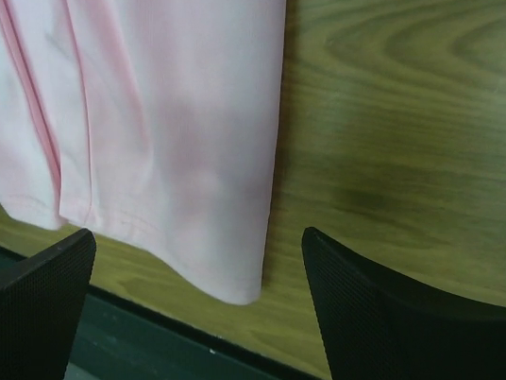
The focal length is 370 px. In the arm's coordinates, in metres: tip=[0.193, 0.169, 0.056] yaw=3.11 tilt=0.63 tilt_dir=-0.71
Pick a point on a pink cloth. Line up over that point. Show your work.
Pink cloth: pixel (110, 84)
Spot straight below the gripper: (236, 195)
Error right in the image ≈ -0.071 m
Error up in the image ≈ 0.046 m
Image right, in the arm's axes = (cos(yaw), sin(yaw)) = (cos(3.11), sin(3.11)) = (-1.000, 0.032)
Image up, in the arm's axes = (-sin(yaw), cos(yaw)) = (-0.032, -1.000)
Move = error right · image right + error up · image up = -0.071 · (-1.000, 0.032) + 0.046 · (-0.032, -1.000) = (0.070, -0.048) m
Goal = tip + move = (0.193, 0.169) + (0.070, -0.048) = (0.263, 0.121) m
Length of the move = √(0.070² + (-0.048)²) = 0.085 m
Already lined up (within 0.02 m)? 0.085 ≥ 0.02, so no
